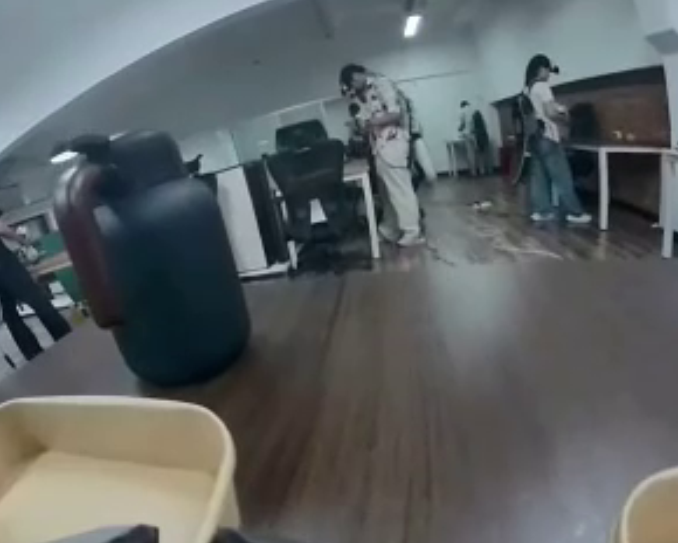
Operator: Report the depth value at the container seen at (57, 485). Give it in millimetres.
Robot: about 109 mm
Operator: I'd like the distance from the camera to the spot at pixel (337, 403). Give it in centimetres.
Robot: about 24.1 cm
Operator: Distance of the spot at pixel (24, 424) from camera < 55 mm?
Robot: no
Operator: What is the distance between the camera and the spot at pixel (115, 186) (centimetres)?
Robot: about 22.8 cm
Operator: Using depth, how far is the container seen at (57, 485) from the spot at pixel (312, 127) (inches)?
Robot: about 98.0 in
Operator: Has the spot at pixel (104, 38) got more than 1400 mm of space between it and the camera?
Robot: yes
